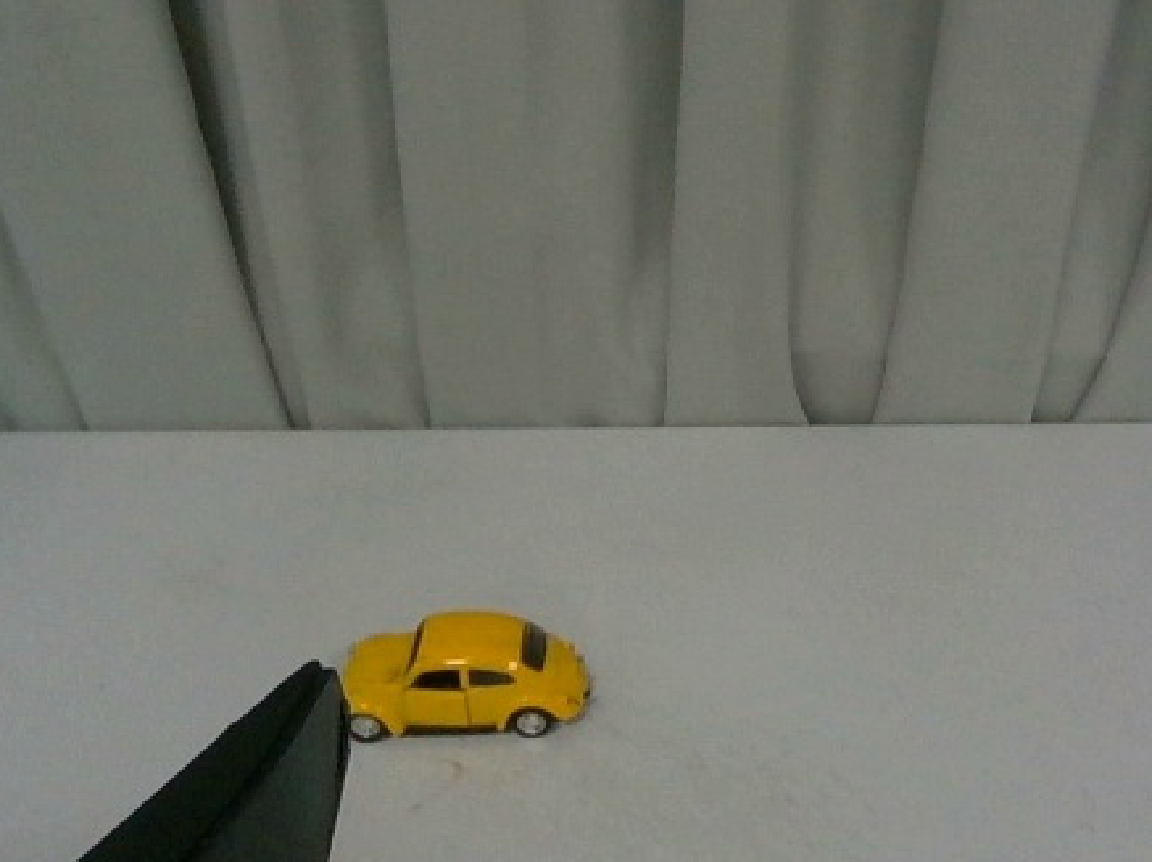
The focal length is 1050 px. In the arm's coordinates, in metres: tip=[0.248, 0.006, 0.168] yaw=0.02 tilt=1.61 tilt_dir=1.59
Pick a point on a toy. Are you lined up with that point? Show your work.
Toy: pixel (475, 670)
Where the gripper would land if lowered straight down: below the image
Error right in the image ≈ -0.077 m
Error up in the image ≈ 0.245 m
Image right, in the arm's axes = (cos(yaw), sin(yaw)) = (cos(0.02), sin(0.02)) = (1.000, 0.020)
Image up, in the arm's axes = (-sin(yaw), cos(yaw)) = (-0.020, 1.000)
Move = error right * image right + error up * image up = -0.077 * (1.000, 0.020) + 0.245 * (-0.020, 1.000) = (-0.082, 0.243) m
Goal = tip + move = (0.248, 0.006) + (-0.082, 0.243) = (0.166, 0.249) m
Distance to move = sqrt((-0.082)^2 + 0.243^2) = 0.256 m
Lined up (within 0.02 m)? 0.256 >= 0.02, so no
